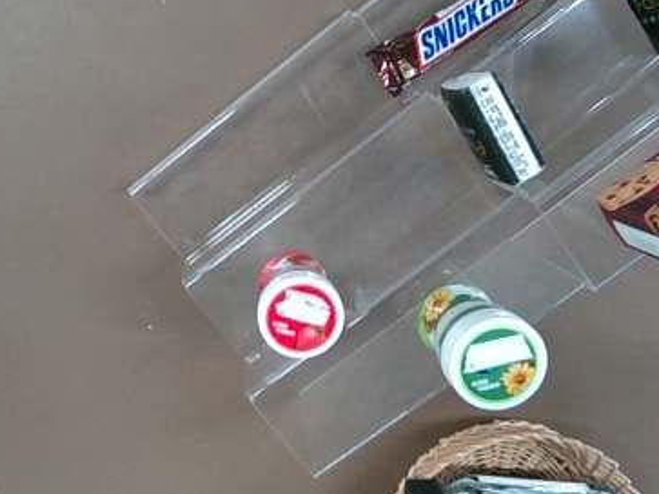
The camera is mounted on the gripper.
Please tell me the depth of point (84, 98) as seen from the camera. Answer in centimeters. 56.3 centimeters
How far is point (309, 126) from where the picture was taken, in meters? 0.588 meters
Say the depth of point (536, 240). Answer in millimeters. 532 millimeters
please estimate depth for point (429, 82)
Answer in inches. 22.4 inches
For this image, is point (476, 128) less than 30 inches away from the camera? yes
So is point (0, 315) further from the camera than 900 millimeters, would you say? no
